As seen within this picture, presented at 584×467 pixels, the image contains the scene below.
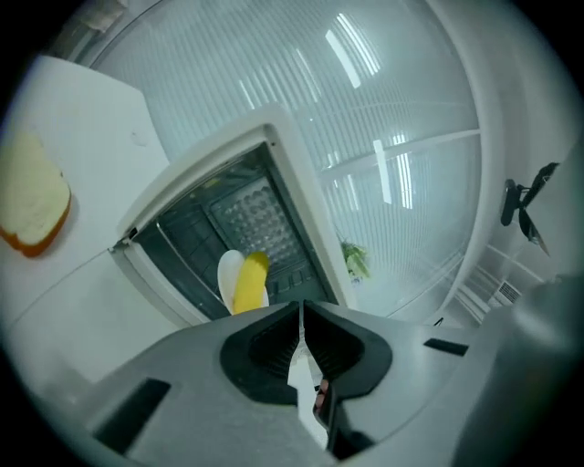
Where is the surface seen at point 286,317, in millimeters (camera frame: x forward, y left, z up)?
(82, 6, -55)

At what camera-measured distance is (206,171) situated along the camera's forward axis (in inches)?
4.26

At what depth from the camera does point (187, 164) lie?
0.327 feet

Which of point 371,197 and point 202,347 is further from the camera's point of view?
point 371,197

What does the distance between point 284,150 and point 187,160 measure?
90 millimetres

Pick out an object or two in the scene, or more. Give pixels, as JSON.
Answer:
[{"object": "banana", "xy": [248, 281]}, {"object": "white plate", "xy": [228, 271]}]

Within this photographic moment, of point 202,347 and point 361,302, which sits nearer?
point 202,347

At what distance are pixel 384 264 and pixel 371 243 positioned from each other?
0.172 metres

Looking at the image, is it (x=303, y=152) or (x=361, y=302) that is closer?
(x=303, y=152)

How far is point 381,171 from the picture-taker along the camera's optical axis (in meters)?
0.411

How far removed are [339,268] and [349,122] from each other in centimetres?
42.2

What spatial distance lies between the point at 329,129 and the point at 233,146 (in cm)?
35.7

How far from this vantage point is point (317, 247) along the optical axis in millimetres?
165

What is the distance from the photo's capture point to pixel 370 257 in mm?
561

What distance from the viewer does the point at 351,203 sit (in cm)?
44.4

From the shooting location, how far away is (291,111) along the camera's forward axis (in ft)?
0.995

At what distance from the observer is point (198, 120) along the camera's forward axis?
10.61 inches

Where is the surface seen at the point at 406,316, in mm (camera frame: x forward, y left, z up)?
(974, -1041, -776)
